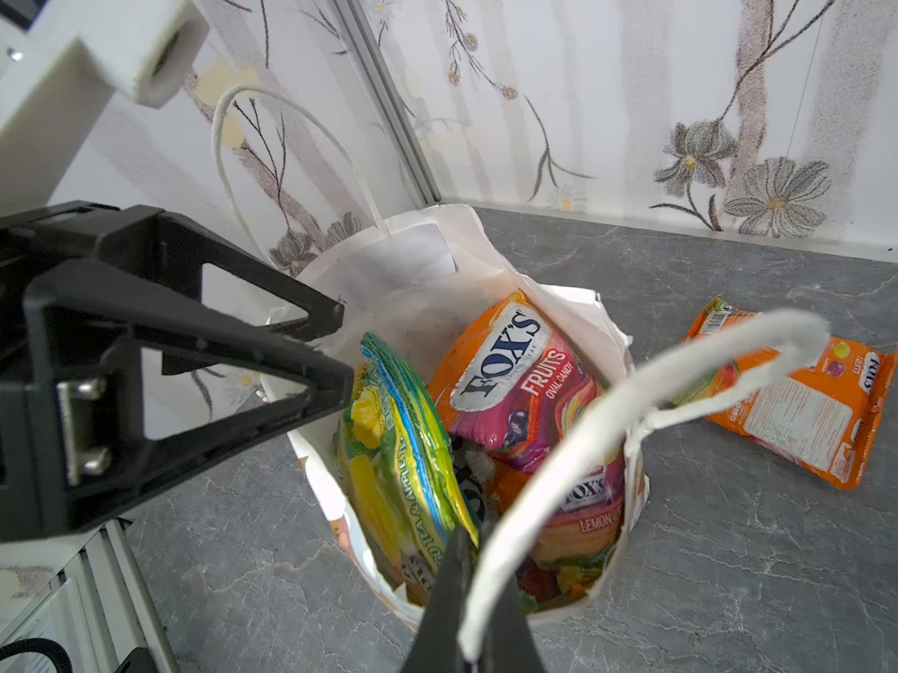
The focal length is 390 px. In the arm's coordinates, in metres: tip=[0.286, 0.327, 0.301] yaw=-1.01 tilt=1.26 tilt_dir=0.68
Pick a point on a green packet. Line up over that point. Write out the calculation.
Green packet: at (392, 445)
Spot straight below the gripper: (604, 670)
Offset right in the picture ≈ -0.051 m
Offset up in the picture ≈ 0.057 m
Picture right, in the arm's axes = (cos(yaw), sin(yaw)) = (cos(-1.01), sin(-1.01)) = (0.532, -0.847)
Picture up, in the arm's axes = (-sin(yaw), cos(yaw)) = (0.847, 0.532)
Move = offset right × picture right + offset up × picture up = -0.051 × (0.532, -0.847) + 0.057 × (0.847, 0.532) = (0.021, 0.074) m
New position = tip + move = (0.286, 0.327) + (0.021, 0.074) = (0.307, 0.401) m
Length of the move = √(0.021² + 0.074²) = 0.077 m
Already lined up (within 0.02 m)? 0.077 ≥ 0.02, so no
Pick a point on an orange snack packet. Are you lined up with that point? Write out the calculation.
Orange snack packet: at (810, 417)
Spot straight below the gripper: (604, 670)
Offset right in the picture ≈ 0.207 m
Offset up in the picture ≈ 0.144 m
Picture right, in the arm's axes = (cos(yaw), sin(yaw)) = (cos(-1.01), sin(-1.01)) = (0.532, -0.847)
Picture up, in the arm's axes = (-sin(yaw), cos(yaw)) = (0.847, 0.532)
Move = offset right × picture right + offset up × picture up = 0.207 × (0.532, -0.847) + 0.144 × (0.847, 0.532) = (0.232, -0.099) m
New position = tip + move = (0.286, 0.327) + (0.232, -0.099) = (0.518, 0.228) m
Length of the move = √(0.232² + (-0.099)²) = 0.252 m
Lined up (within 0.02 m)? 0.252 ≥ 0.02, so no
